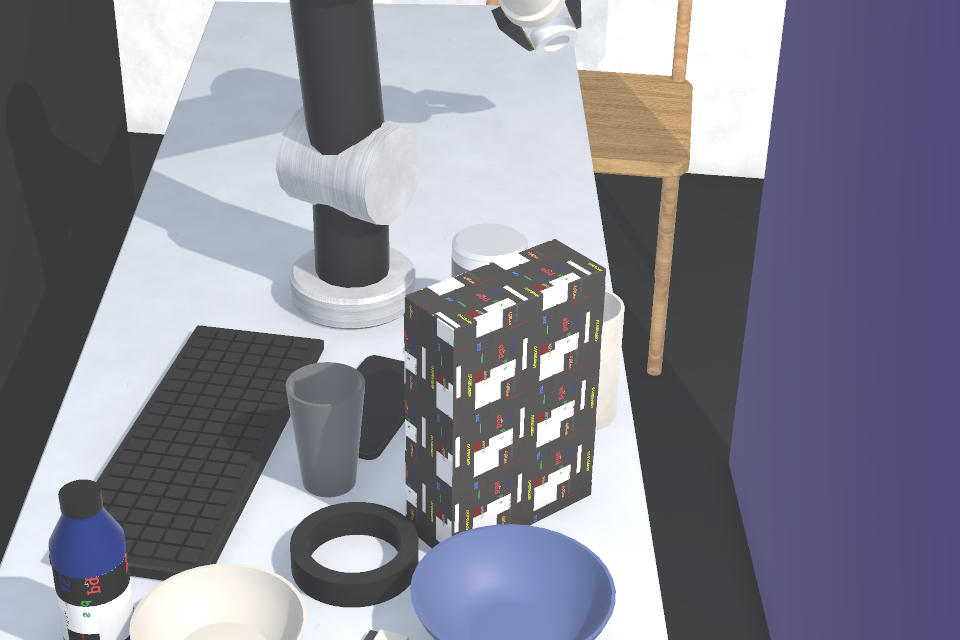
distant one of the spot at pixel (x=120, y=494), the bottle at (x=90, y=567) - the spot at pixel (x=120, y=494)
depth at the spot at pixel (x=631, y=207) - 3.70 meters
depth to the box at (x=502, y=391) - 1.23 meters
spatial distance the cup at (x=327, y=425) to the bottle at (x=90, y=567) - 0.25 meters
the spot at pixel (x=600, y=278) range from camera - 1.25 meters
camera depth of the cup at (x=327, y=425) - 1.31 meters
the spot at pixel (x=565, y=494) depth (from camera) - 1.34 meters
d(the spot at pixel (x=241, y=413), the box at (x=502, y=391)) - 0.31 meters
